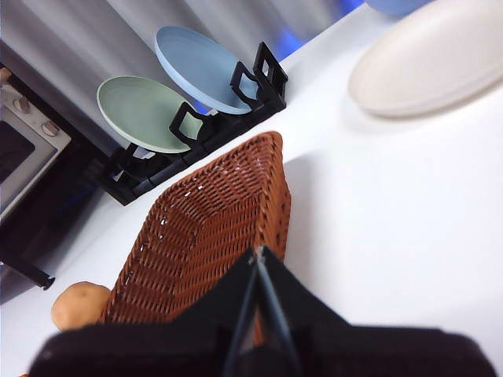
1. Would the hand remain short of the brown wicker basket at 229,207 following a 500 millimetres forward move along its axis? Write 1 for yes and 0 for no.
0
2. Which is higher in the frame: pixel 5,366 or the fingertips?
The fingertips.
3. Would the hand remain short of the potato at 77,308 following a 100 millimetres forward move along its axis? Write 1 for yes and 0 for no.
1
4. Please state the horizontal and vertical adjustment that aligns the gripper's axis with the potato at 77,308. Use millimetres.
Left by 184 millimetres / down by 173 millimetres.
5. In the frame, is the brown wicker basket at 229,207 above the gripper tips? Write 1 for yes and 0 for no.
1.
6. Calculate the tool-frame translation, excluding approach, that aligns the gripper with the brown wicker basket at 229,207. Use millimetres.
Left by 35 millimetres / down by 111 millimetres.
